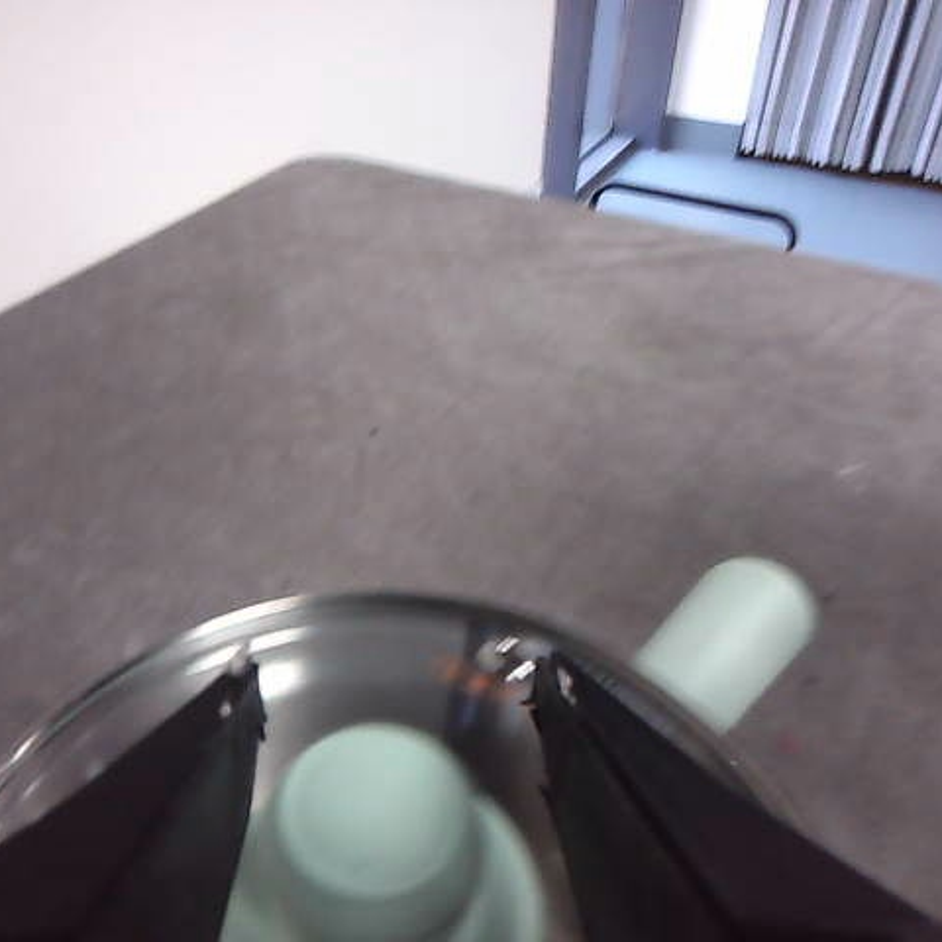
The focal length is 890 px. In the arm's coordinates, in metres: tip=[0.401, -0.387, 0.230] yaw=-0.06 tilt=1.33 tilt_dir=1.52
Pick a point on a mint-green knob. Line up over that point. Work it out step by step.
Mint-green knob: pixel (373, 813)
Going straight down, the gripper lands at: (403, 705)
Error right in the image ≈ -0.004 m
Error up in the image ≈ -0.018 m
Image right, in the arm's axes = (cos(yaw), sin(yaw)) = (cos(-0.06), sin(-0.06)) = (0.998, -0.060)
Image up, in the arm's axes = (-sin(yaw), cos(yaw)) = (0.060, 0.998)
Move = error right × image right + error up × image up = -0.004 × (0.998, -0.060) + (-0.018) × (0.060, 0.998) = (-0.005, -0.018) m
Target = tip + move = (0.401, -0.387) + (-0.005, -0.018) = (0.396, -0.405) m
Length of the move = √((-0.005)² + (-0.018)²) = 0.019 m
Lined up to begin with (within 0.02 m)? 0.019 < 0.02, so yes
